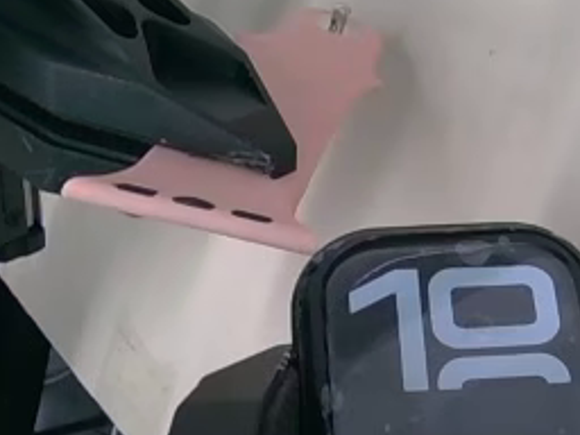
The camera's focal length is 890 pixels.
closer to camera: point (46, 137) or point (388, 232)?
point (388, 232)
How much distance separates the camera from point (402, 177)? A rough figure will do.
0.21 metres
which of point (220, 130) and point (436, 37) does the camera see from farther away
point (436, 37)
